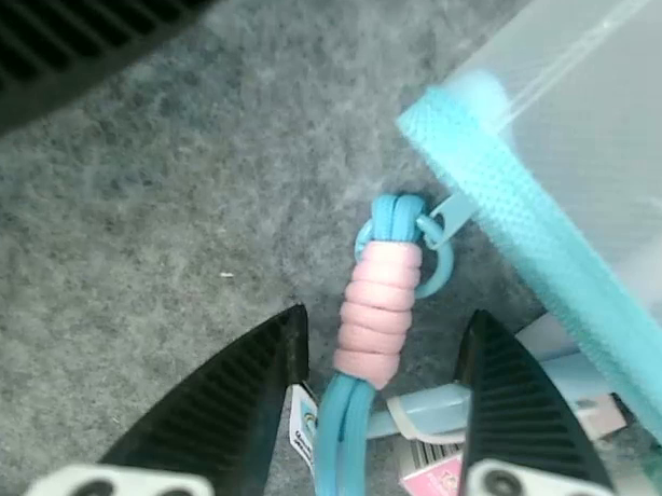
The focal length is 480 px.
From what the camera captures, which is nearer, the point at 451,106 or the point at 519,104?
the point at 451,106

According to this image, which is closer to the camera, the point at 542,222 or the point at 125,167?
the point at 542,222

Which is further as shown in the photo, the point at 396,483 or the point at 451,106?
the point at 396,483

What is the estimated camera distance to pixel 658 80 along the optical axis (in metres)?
0.106

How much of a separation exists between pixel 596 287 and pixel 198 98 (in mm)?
91

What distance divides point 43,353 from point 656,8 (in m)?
0.173

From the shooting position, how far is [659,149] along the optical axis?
0.112 meters

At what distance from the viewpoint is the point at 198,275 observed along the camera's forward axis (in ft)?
0.420

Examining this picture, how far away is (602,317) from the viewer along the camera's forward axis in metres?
0.086

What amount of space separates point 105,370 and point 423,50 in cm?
12.0

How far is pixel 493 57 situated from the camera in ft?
0.345

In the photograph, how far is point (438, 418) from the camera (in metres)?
0.116

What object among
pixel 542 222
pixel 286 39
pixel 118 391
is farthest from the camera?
pixel 118 391

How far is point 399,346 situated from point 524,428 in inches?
1.31

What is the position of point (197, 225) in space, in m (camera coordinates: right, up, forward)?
(-0.033, 0.006, 0.123)

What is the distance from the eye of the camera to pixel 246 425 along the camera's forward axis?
9.0cm

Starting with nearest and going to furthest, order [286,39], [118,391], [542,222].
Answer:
[542,222] → [286,39] → [118,391]

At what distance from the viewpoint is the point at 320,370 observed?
5.45 inches

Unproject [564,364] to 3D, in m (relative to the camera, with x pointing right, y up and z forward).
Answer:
(0.059, -0.030, 0.122)

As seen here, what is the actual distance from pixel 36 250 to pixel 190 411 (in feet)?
0.220

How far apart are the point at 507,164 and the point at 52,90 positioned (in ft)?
0.233

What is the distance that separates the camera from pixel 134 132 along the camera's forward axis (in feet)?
0.376

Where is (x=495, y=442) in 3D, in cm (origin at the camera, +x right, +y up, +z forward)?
(2.8, -3.4, 8.4)
